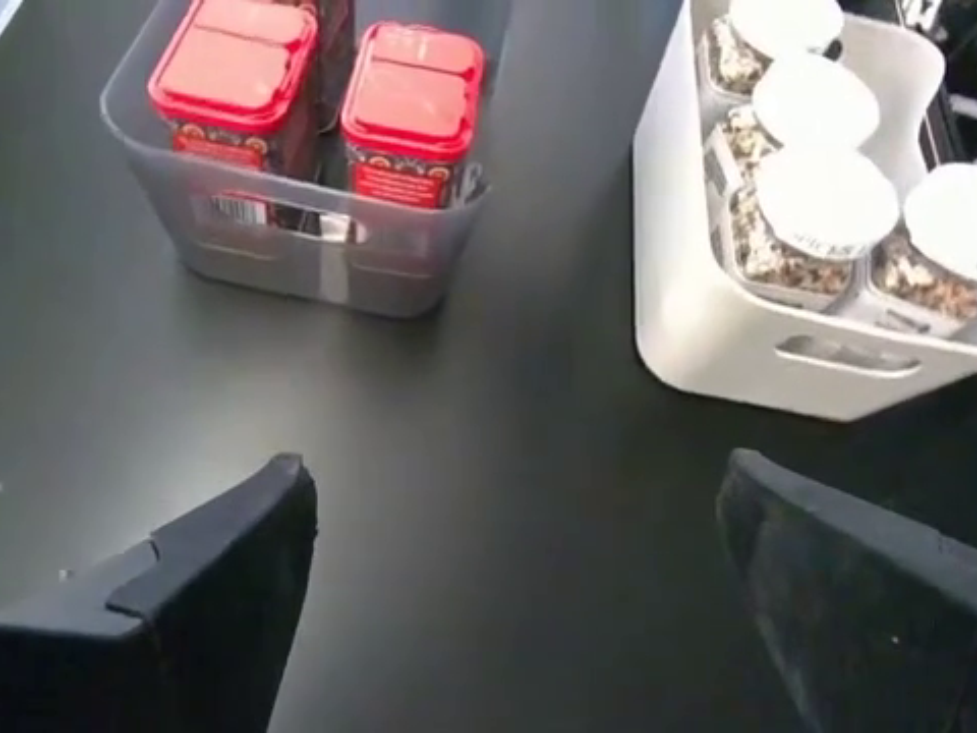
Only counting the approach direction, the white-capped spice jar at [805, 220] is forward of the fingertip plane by 5 inches.
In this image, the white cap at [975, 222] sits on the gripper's right.
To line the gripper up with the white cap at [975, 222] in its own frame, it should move 7 inches to the right and 1 inch up.
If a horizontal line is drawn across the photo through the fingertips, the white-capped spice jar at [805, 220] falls above it.
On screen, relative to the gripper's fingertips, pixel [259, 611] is lower.
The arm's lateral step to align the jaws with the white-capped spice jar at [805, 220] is 4 inches to the right.
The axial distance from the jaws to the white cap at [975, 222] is 5 inches.
